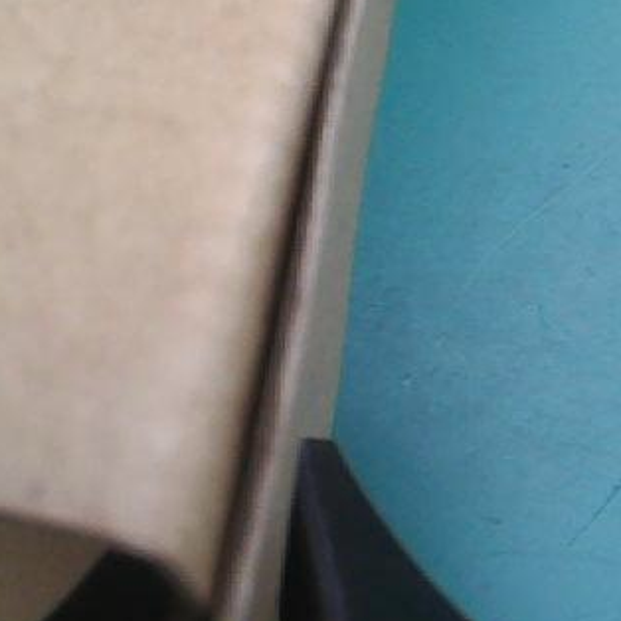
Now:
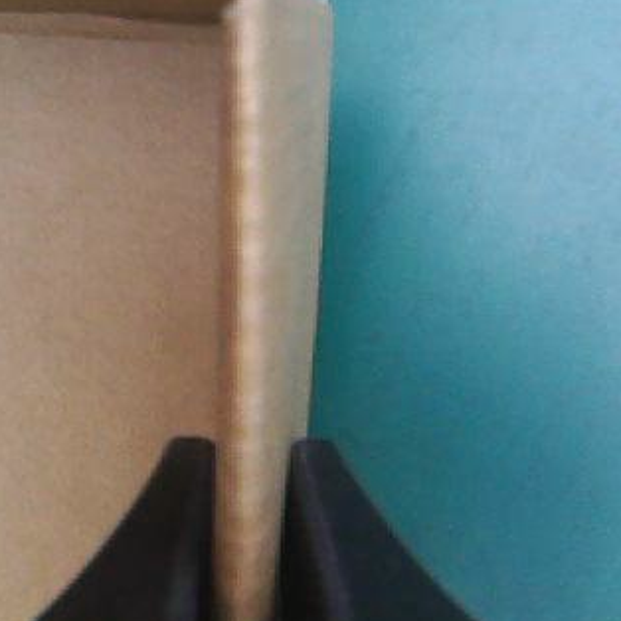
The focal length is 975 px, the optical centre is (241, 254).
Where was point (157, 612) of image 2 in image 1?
on the gripper
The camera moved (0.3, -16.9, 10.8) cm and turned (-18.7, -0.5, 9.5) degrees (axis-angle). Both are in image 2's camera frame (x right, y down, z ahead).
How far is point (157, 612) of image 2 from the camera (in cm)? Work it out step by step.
Match in image 1: it moves with the camera, so can't triangulate
Depth ≈ 8.1 cm
